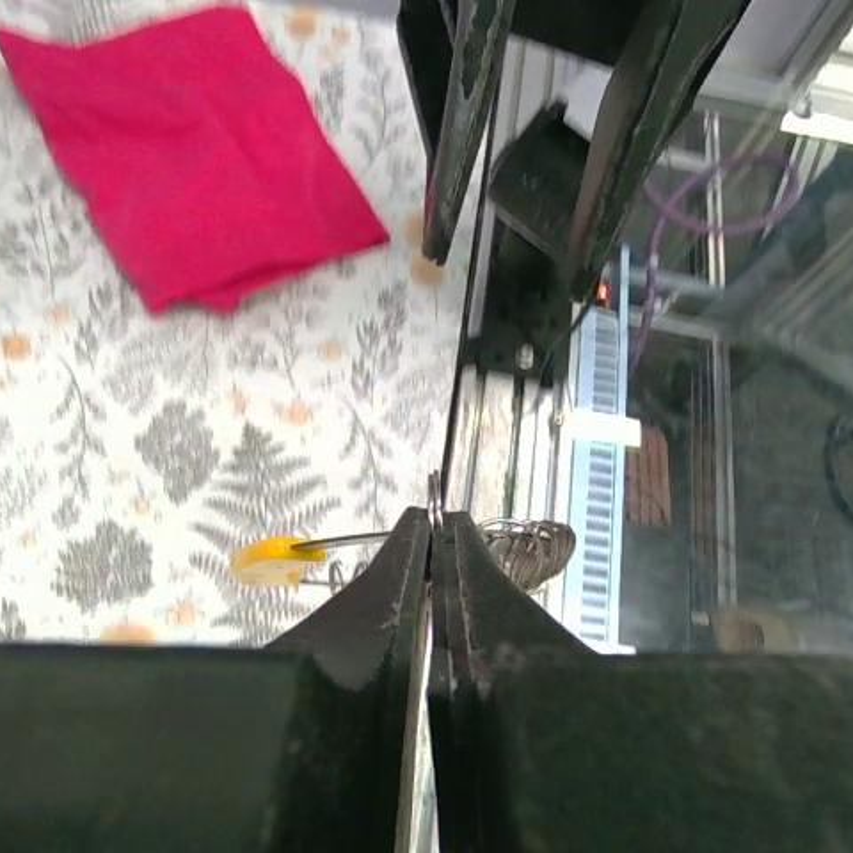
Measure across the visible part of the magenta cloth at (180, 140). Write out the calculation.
Real size: about 20.6 cm
Opposite edges: (83, 198), (292, 76)
Size in the image = sqrt((292 - 83)^2 + (198 - 76)^2) = 242 px
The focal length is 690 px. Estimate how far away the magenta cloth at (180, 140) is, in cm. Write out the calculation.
Depth = focal length * real size / size in the image = 690 * 20.6 / 242 = 58.7 cm
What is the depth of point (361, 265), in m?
0.55
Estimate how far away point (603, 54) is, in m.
0.17
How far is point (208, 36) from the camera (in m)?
0.60
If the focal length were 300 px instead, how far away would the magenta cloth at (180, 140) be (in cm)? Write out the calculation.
Depth = focal length * real size / size in the image = 300 * 20.6 / 242 = 25.5 cm
